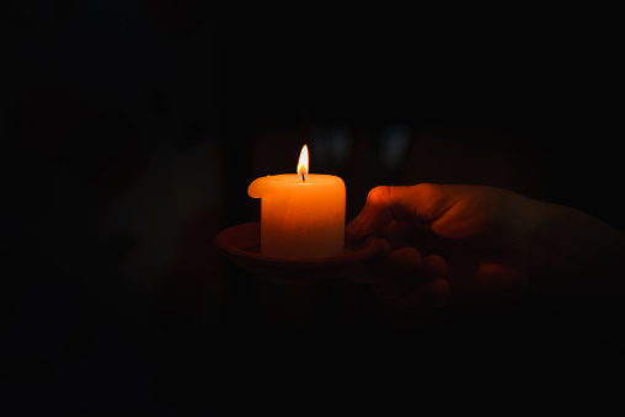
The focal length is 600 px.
Operator: Along whichever side is longest, how long is the candle holder at (x=289, y=267)?
Robot: 0.116 metres.
Operator: how wide would u say the candle at (x=300, y=213) is
Robot: 0.073 metres.
Operator: Next, the distance between the candle at (x=300, y=213) and the candle holder at (x=289, y=267).
Robot: 0.062 metres.
Operator: Depth of the candle at (x=300, y=213) from the viewer?
Robot: 0.467 metres.
